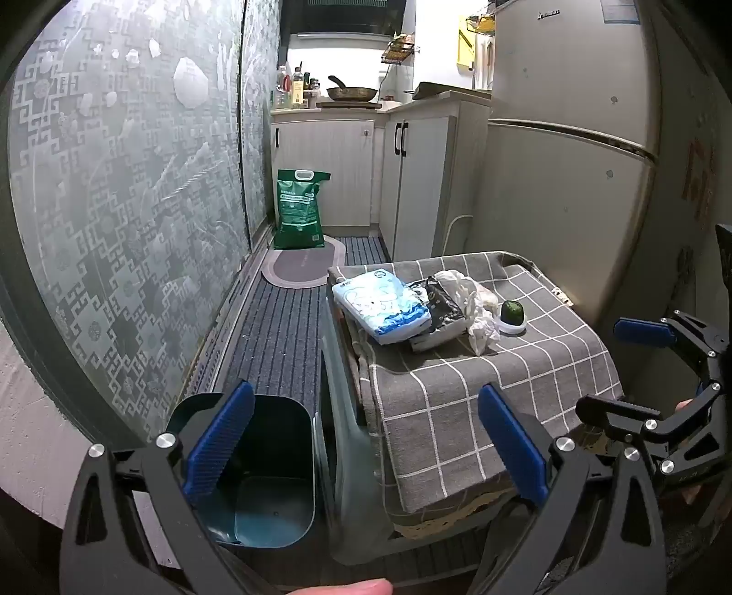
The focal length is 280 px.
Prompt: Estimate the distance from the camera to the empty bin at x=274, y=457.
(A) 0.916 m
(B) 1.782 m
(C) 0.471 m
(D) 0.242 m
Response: C

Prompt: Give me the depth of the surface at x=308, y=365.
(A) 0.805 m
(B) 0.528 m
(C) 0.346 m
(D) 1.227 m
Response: A

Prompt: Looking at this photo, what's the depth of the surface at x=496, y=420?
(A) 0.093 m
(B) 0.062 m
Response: A

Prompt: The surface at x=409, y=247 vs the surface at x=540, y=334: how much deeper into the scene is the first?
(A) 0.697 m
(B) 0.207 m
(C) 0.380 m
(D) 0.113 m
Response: A

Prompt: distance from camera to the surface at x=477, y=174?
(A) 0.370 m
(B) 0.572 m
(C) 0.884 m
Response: B

